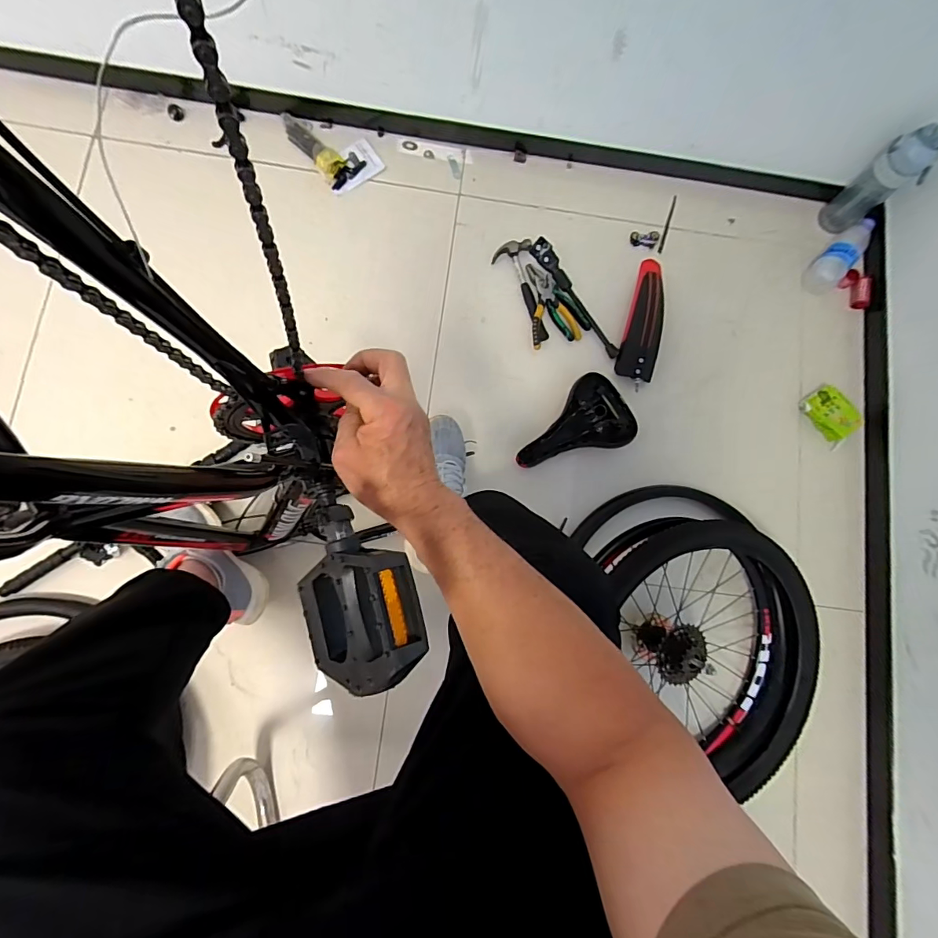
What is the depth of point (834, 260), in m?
0.941
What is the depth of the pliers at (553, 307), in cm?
97.4
